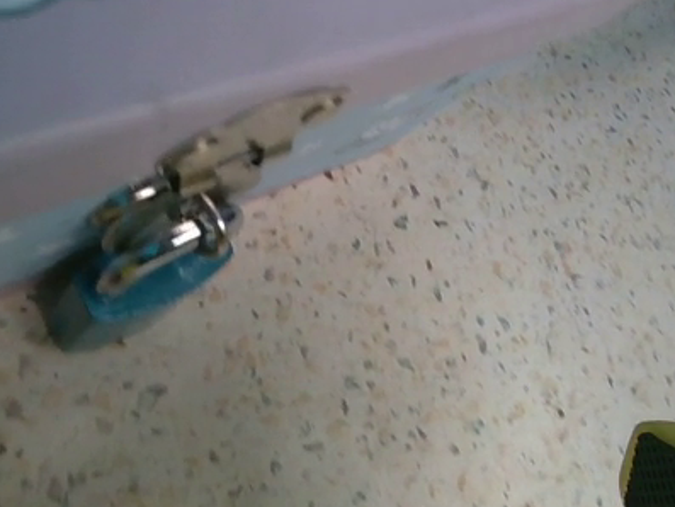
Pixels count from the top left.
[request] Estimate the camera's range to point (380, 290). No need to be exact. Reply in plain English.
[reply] The camera is 0.15 m from point (380, 290).
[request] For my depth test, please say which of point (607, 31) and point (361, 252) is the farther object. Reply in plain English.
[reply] Point (607, 31) sits farther back.
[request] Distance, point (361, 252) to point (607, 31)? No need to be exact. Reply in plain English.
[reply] I get 0.14 m.
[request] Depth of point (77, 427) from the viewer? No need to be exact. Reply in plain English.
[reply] I'd estimate 0.11 m.
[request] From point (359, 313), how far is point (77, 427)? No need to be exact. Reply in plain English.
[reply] roughly 0.06 m
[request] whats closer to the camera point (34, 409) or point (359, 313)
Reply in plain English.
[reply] It looks like point (34, 409) is nearer.
